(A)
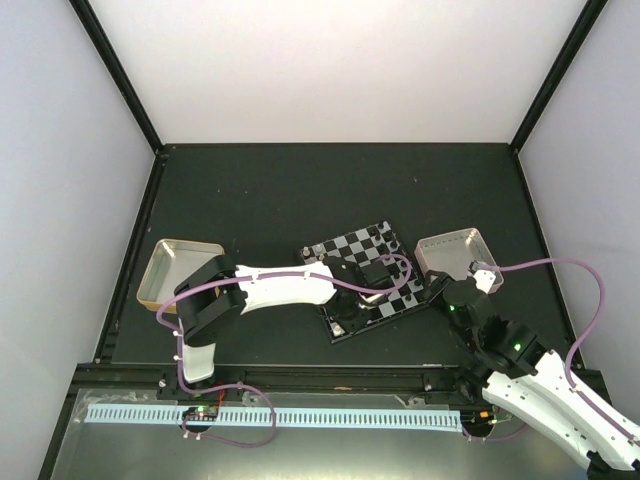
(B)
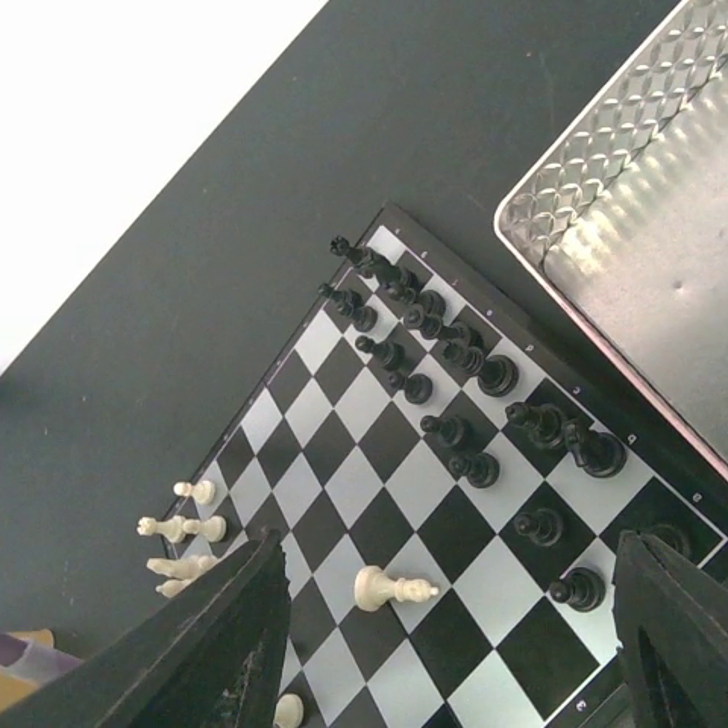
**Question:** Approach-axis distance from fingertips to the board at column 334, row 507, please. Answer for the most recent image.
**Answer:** 17.7 centimeters

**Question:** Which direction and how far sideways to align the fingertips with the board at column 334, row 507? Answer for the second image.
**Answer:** Left: 5.8 centimeters

